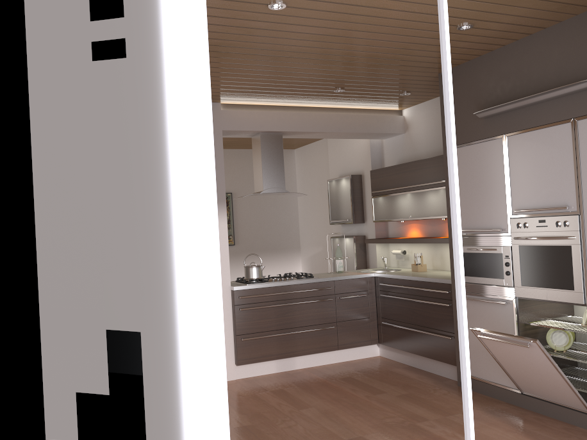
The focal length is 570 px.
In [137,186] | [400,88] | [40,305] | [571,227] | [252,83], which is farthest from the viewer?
[400,88]

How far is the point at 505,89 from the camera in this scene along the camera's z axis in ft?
14.0

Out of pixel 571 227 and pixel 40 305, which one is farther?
pixel 571 227

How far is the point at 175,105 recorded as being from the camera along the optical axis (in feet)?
6.10

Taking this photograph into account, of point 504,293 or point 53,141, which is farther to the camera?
point 504,293

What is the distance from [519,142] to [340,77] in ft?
5.15

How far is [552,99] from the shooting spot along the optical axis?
390 centimetres

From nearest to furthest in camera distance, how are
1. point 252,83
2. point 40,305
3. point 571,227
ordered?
point 40,305, point 571,227, point 252,83

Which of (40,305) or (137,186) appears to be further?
(137,186)

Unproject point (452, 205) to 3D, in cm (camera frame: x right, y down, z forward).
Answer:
(67, -6, 240)

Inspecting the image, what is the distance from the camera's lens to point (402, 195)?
602 cm

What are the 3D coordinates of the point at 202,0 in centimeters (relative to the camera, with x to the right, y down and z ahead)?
(-31, -75, 194)

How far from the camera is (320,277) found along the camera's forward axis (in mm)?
5928

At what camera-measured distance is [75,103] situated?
1.73 metres

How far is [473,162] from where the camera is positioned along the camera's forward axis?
463 cm

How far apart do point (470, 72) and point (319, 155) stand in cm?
389

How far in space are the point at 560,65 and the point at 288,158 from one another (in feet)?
18.2

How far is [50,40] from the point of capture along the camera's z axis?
1707 millimetres

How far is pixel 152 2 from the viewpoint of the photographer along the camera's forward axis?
1840 mm

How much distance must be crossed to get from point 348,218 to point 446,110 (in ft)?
15.3

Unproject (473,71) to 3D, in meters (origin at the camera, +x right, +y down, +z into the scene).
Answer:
(1.44, -1.19, 4.57)

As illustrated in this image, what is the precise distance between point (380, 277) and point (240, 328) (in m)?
1.59

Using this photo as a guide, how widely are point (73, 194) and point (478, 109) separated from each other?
11.9ft
